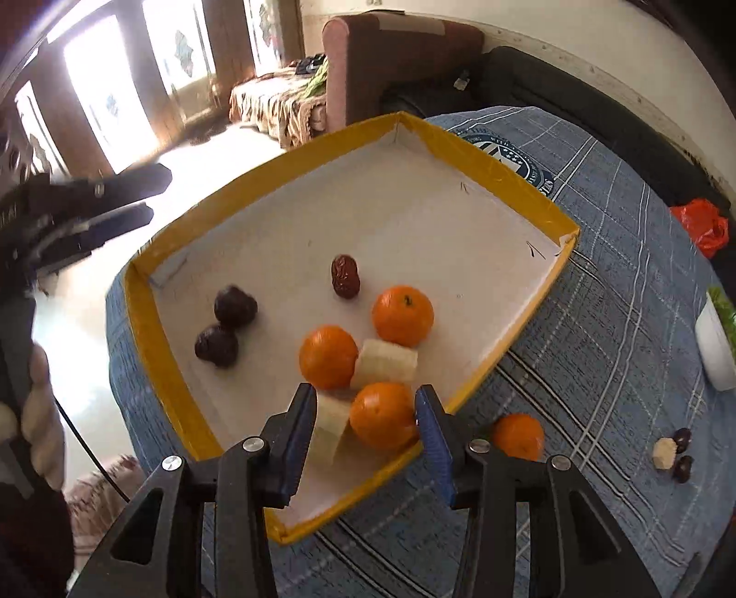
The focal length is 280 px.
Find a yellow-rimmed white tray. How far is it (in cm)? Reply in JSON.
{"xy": [506, 175], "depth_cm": 21.7}
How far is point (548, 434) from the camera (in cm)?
15.1
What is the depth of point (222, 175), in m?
1.53
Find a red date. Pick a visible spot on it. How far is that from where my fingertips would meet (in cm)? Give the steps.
Where the fingertips would meet: pixel (366, 395), depth ≈ 12.9 cm
Red date: pixel (345, 276), depth ≈ 18.2 cm
Ahead = object depth − fingertip depth = 18.2 − 12.9 = 5.3 cm
Right of the fingertips ≈ -1.3 cm
Down from the fingertips ≈ -6.3 cm
Distance = √(ahead² + right² + down²) = √(5.3² + (-1.3)² + (-6.3)²) = 8.3 cm
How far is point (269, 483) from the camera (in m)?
0.06
